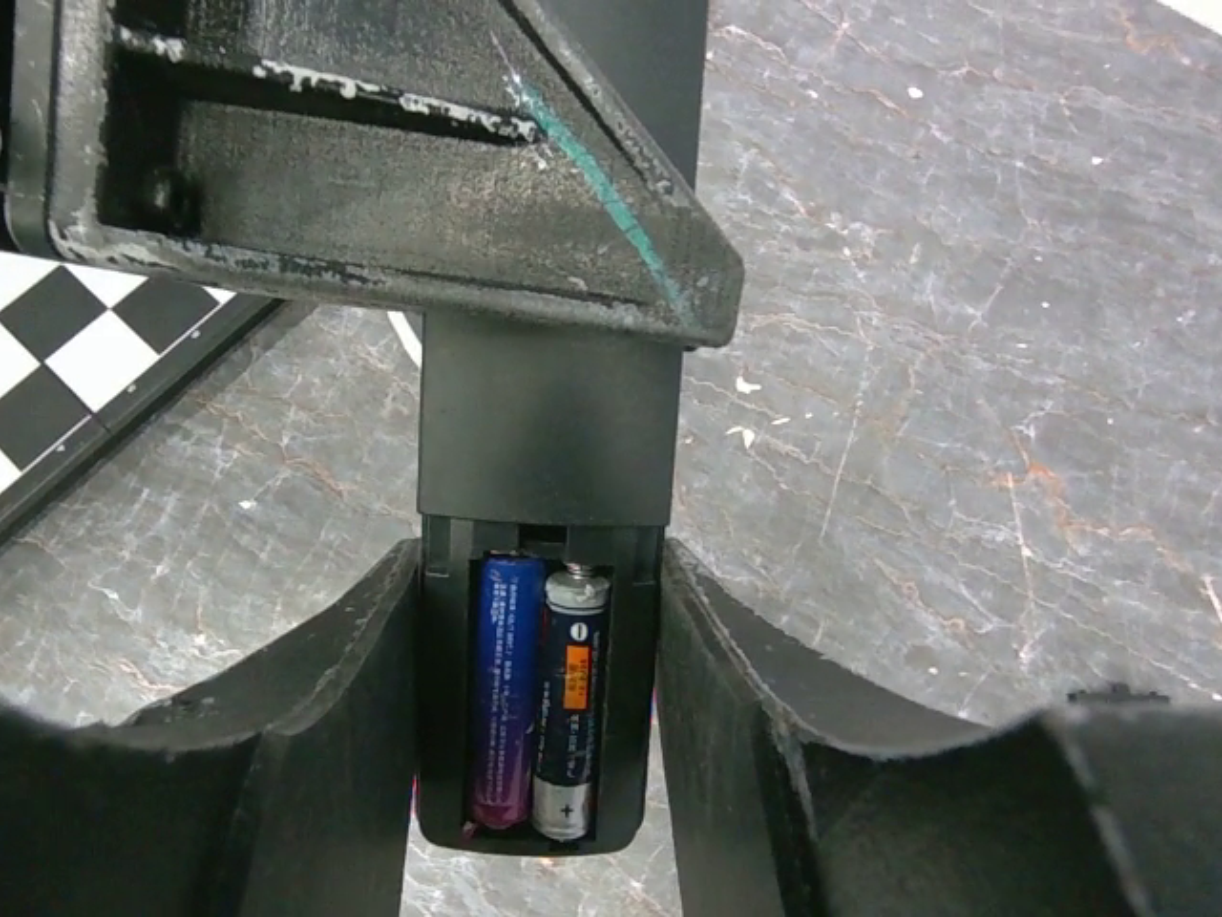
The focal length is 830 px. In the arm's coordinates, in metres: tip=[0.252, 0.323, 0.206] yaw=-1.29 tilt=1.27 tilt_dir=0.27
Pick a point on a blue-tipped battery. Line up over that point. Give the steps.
Blue-tipped battery: at (510, 574)
Going straight down, the gripper lands at: (540, 554)
Gap right in the picture ≈ -0.005 m
Gap up in the picture ≈ -0.010 m
Picture right, in the arm's axes = (cos(yaw), sin(yaw)) = (cos(-1.29), sin(-1.29)) = (0.277, -0.961)
Picture up, in the arm's axes = (-sin(yaw), cos(yaw)) = (0.961, 0.277)
Move = gap right × picture right + gap up × picture up = -0.005 × (0.277, -0.961) + (-0.010) × (0.961, 0.277) = (-0.011, 0.002) m
New position = tip + move = (0.252, 0.323) + (-0.011, 0.002) = (0.241, 0.325) m
Length of the move = √((-0.011)² + 0.002²) = 0.011 m
Lined up before moving (within 0.02 m)? 0.011 < 0.02, so yes
